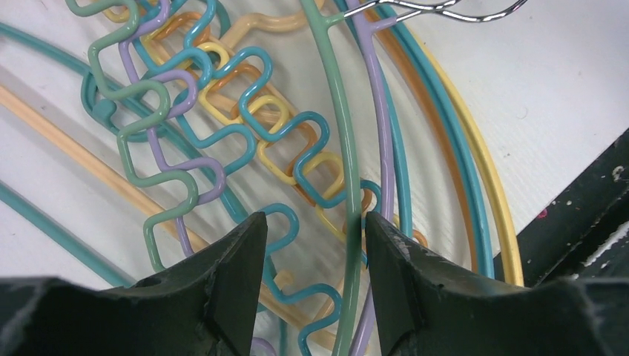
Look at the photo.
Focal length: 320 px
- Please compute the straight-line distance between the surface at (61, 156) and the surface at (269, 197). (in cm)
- approximately 13.5 centimeters
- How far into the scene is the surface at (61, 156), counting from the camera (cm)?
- approximately 20.3 centimeters
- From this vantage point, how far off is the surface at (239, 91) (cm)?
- approximately 20.9 centimeters
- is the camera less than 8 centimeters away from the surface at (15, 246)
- nope
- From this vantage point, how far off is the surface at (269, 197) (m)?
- approximately 0.208 meters
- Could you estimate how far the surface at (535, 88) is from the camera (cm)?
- approximately 22.8 centimeters
